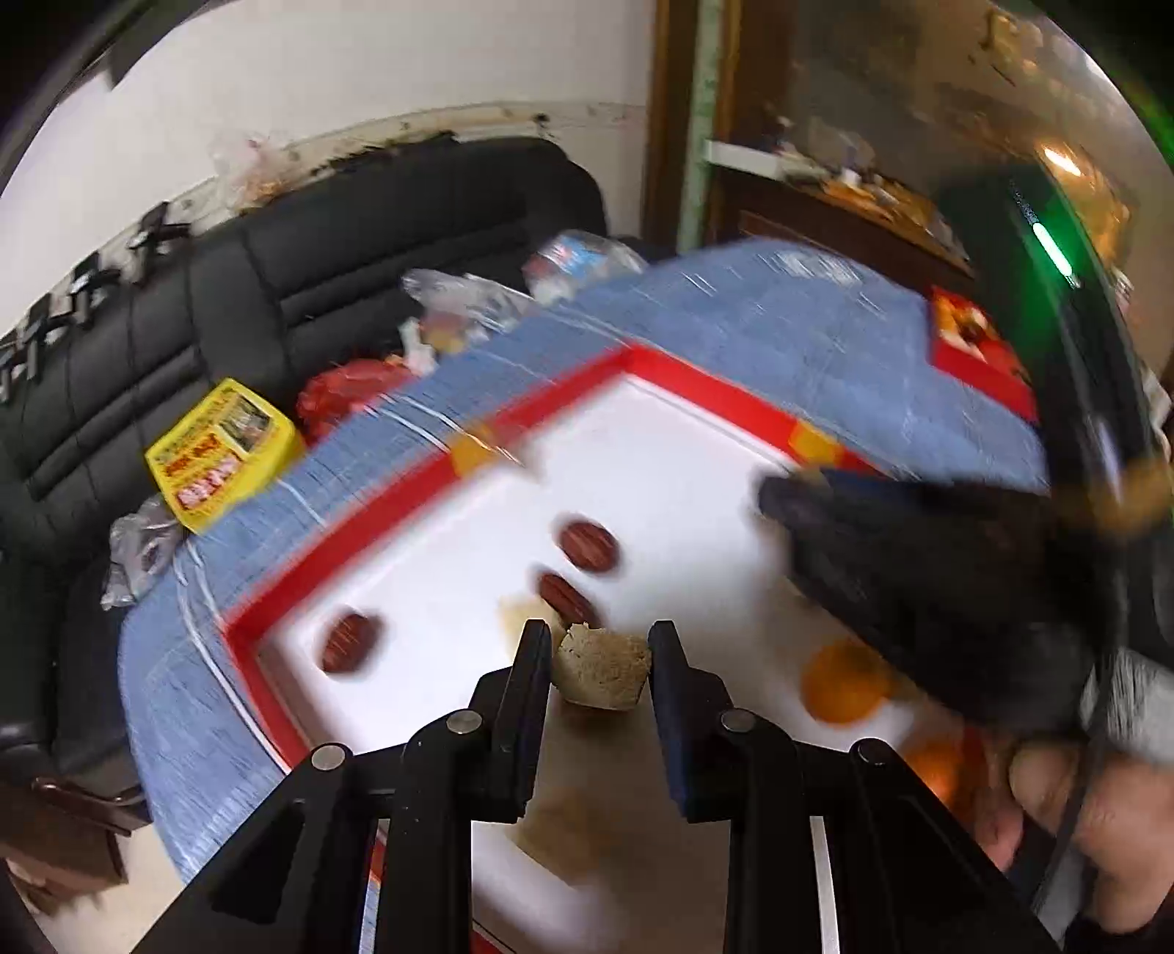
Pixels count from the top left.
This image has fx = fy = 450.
1. For the dark brown date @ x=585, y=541 to have a smaller x coordinate than the round orange @ x=845, y=684, which way must the x-axis increase across the image: left or right?
right
2. With a barrier placed midway between the dark brown date and the round orange @ x=845, y=684, which side of it in the image, right or left, would the arm reach to grab the round orange @ x=845, y=684?
right
